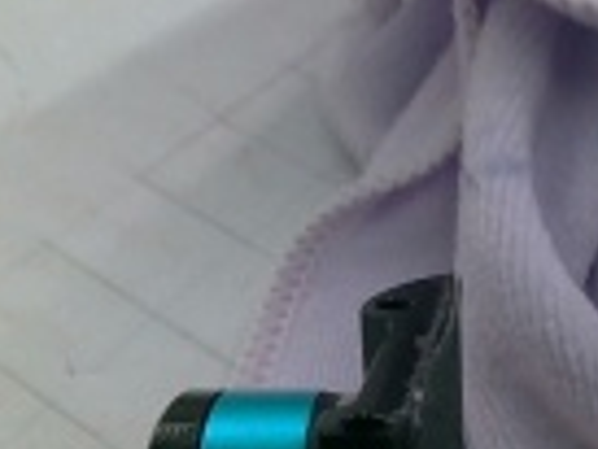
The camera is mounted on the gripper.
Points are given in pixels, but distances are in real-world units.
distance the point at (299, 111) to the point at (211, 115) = 0.016 m.
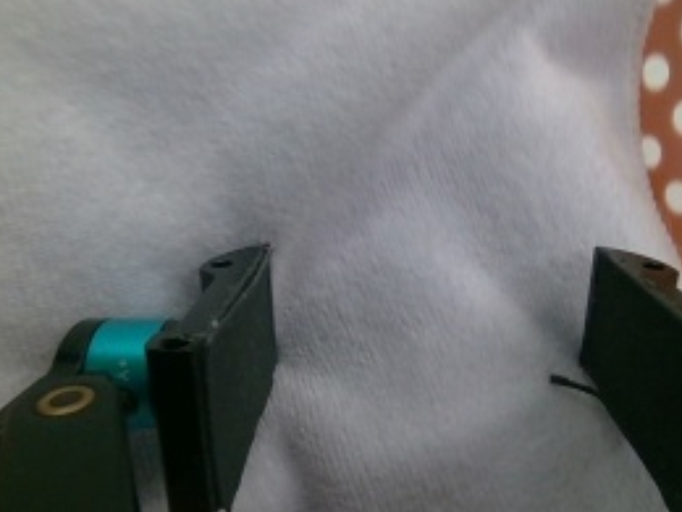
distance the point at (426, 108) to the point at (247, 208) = 0.047 m.
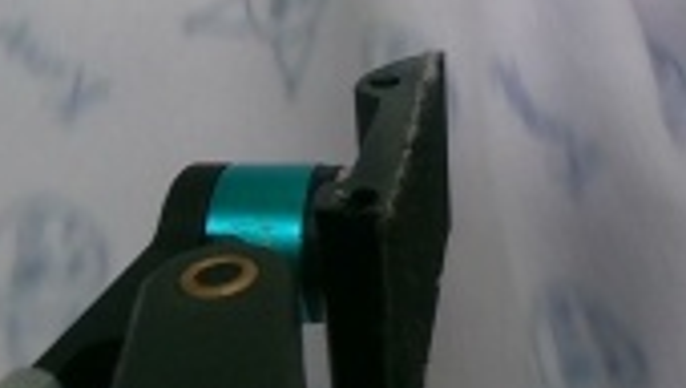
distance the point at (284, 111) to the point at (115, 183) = 0.030 m.
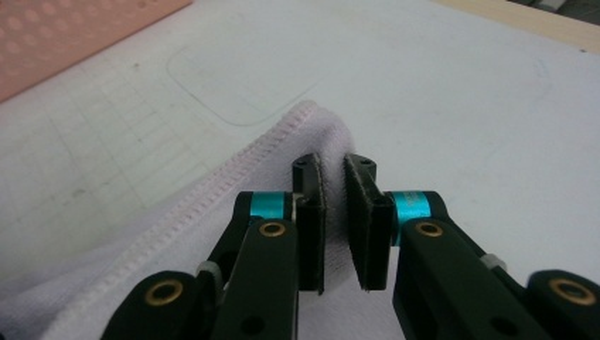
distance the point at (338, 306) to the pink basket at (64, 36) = 0.348 m.
